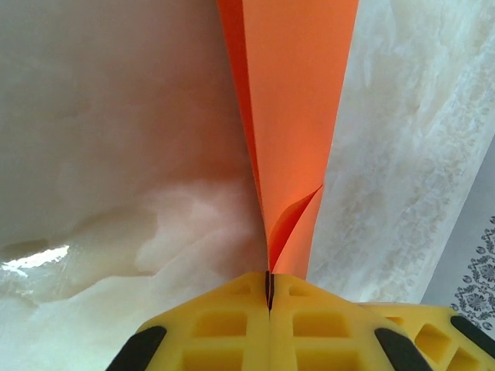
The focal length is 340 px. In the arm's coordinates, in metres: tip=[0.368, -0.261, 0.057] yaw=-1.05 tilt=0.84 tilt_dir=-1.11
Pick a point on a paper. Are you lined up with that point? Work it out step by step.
Paper: at (288, 12)
Where the gripper would land if it went straight down: (184, 230)
Error right in the picture: about 0.046 m
Error up in the picture: about 0.068 m
Picture right, in the arm's axes = (cos(yaw), sin(yaw)) = (cos(-1.05), sin(-1.05)) = (0.498, -0.867)
Picture up, in the arm's axes = (-sin(yaw), cos(yaw)) = (0.867, 0.498)
Move = error right * picture right + error up * picture up = 0.046 * (0.498, -0.867) + 0.068 * (0.867, 0.498) = (0.082, -0.006) m
New position = tip + move = (0.368, -0.261) + (0.082, -0.006) = (0.450, -0.267) m
Length of the move = sqrt(0.082^2 + (-0.006)^2) = 0.082 m
Lined up (within 0.02 m)? 0.082 >= 0.02, so no
